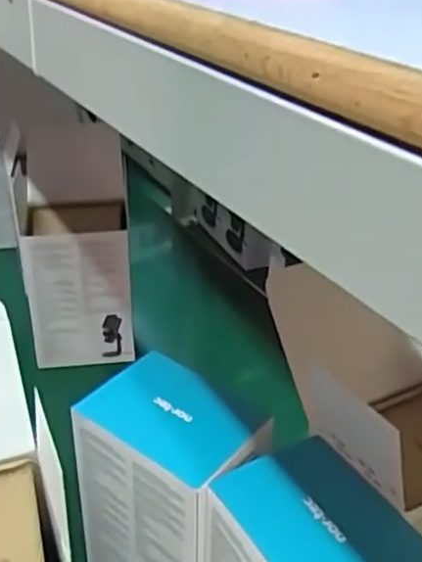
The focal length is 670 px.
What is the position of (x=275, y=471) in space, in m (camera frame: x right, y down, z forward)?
(0.052, 0.154, 0.548)

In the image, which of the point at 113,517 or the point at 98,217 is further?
the point at 98,217

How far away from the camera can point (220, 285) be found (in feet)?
4.078

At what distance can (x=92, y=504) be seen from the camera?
2.162ft

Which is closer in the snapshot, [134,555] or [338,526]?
[338,526]

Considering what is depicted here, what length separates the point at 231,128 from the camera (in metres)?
0.195

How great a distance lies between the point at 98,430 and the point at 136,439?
0.134ft

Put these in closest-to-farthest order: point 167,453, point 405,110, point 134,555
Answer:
1. point 405,110
2. point 167,453
3. point 134,555

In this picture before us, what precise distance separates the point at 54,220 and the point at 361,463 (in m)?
0.602

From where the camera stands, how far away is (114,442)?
1.911ft

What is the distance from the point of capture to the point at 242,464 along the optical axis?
0.556 metres

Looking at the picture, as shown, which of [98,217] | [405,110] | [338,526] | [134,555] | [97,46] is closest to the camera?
[405,110]

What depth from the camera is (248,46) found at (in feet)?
0.565

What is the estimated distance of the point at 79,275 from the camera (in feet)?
3.080

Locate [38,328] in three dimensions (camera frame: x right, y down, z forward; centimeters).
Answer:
(-25.9, 7.1, 98.6)

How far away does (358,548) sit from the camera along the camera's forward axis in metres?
0.496

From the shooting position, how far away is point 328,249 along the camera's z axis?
17.2 centimetres

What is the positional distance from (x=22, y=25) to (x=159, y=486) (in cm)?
37.9

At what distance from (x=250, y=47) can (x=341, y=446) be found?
0.444 meters

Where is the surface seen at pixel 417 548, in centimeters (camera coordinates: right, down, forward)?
(14.6, 19.0, 49.0)

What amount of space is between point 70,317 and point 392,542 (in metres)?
0.609

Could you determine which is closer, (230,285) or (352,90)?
(352,90)

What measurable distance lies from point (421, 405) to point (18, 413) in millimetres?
374
